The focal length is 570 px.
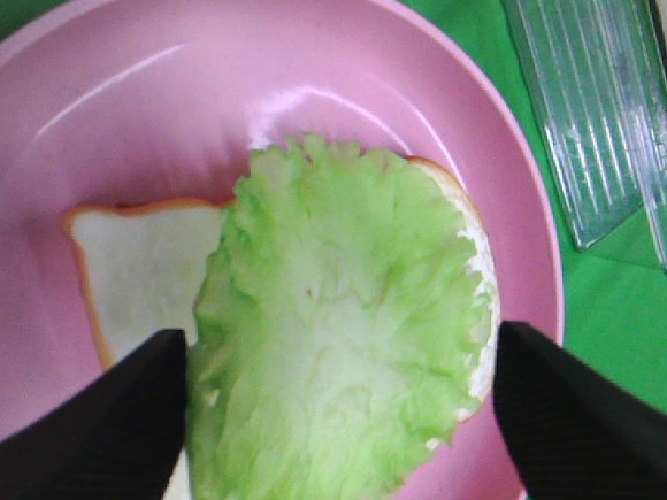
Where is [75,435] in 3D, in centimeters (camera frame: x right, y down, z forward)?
(-3.5, 2.5, 8.0)

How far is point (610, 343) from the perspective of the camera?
0.277m

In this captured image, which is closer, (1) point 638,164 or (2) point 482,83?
(2) point 482,83

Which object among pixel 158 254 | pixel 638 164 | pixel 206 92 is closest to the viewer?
pixel 158 254

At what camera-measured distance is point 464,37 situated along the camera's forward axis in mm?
220

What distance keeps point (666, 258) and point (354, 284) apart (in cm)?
13.5

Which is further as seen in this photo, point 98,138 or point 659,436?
point 98,138

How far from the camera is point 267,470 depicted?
0.151 metres

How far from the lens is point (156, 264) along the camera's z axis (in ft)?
0.452

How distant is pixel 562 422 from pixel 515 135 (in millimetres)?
121

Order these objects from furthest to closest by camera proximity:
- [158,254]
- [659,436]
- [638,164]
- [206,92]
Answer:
[638,164], [206,92], [158,254], [659,436]

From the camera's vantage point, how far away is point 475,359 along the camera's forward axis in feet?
0.625

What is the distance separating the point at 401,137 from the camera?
0.193m

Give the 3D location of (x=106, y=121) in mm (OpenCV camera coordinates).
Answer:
(-59, -34, 148)

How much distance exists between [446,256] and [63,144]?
0.114m

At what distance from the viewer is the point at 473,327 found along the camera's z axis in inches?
7.35

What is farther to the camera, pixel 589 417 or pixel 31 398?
pixel 31 398

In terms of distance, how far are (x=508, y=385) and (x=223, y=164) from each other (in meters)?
0.101

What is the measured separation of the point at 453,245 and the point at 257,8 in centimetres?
9.3

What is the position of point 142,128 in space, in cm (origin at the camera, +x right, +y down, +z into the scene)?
(-5.2, -3.3, 15.4)

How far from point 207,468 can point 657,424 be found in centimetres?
10.1

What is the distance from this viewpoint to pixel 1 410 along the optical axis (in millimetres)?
144

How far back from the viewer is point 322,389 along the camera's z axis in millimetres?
163
